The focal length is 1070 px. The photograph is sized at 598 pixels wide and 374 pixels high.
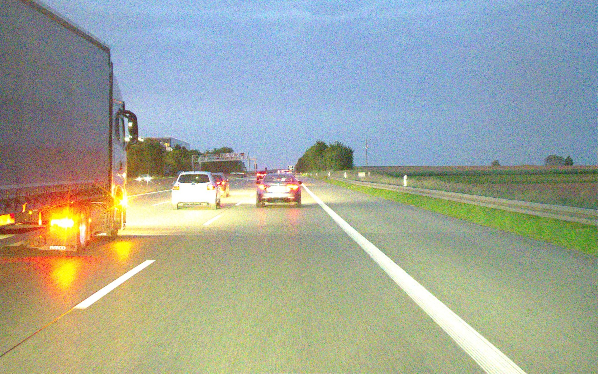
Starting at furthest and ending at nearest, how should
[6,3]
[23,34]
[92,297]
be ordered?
[23,34] → [6,3] → [92,297]

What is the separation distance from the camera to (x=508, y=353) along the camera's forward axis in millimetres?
8836

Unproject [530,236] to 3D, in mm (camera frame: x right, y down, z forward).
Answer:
(5409, 1234, 24730)

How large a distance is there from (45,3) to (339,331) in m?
7.97

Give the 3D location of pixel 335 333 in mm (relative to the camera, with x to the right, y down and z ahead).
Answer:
(363, 1390, 9986)

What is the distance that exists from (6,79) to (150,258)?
17.8 feet

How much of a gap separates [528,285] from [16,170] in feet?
23.0

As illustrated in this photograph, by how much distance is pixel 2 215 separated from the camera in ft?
44.8

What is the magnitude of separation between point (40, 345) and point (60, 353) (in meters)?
0.43

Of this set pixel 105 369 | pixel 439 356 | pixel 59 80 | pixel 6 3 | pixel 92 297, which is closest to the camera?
pixel 105 369

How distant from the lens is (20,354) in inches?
343

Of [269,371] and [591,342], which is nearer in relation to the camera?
[269,371]

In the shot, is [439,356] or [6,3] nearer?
[439,356]

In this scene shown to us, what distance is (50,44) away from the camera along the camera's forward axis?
52.2ft

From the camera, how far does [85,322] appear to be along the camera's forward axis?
35.0 feet

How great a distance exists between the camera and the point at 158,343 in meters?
9.49

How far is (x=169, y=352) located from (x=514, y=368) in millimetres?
2855

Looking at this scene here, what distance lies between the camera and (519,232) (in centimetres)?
2610

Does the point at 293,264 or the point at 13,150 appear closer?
the point at 13,150

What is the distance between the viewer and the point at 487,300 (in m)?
12.6

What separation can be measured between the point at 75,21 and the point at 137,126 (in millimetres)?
5352

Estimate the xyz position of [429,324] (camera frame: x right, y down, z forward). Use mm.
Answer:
(1314, 1392, 10582)

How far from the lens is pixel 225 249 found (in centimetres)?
2023
